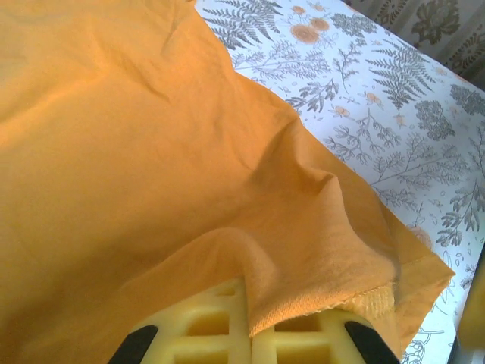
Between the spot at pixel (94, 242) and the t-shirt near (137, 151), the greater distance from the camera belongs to the t-shirt near (137, 151).
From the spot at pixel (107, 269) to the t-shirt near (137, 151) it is 0.10 m.
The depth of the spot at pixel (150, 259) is 0.21 m.
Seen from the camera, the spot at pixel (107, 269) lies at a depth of 0.21 m.
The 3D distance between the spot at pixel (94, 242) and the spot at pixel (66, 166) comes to 0.07 m.
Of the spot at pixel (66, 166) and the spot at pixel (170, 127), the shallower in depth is the spot at pixel (66, 166).
